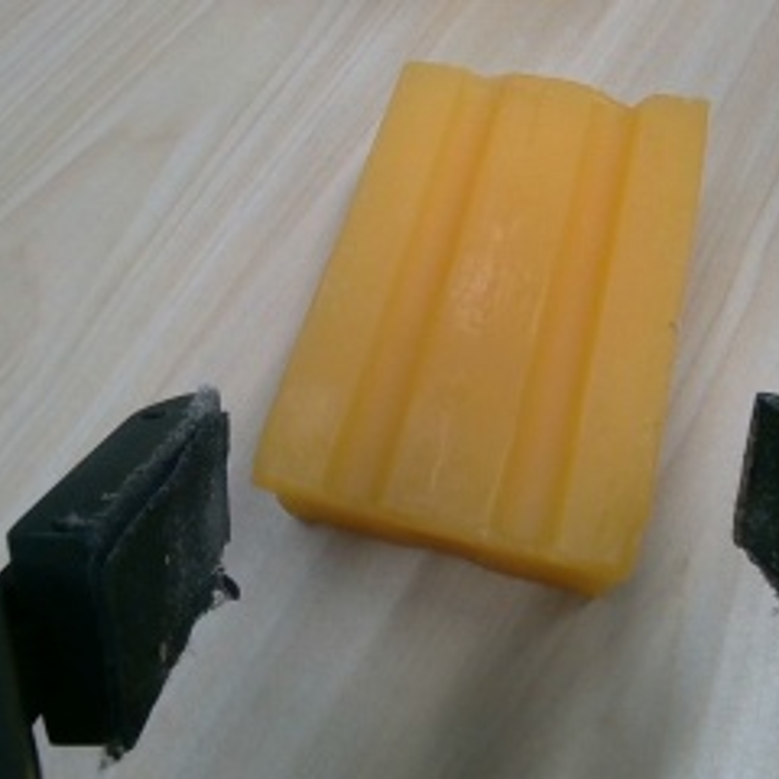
I'm about to grab the yellow-orange ridged block @ <488, 316>. How wide is it in mm? 69 mm.
At what distance from the camera does the yellow-orange ridged block @ <488, 316> appear in mm? 135 mm.
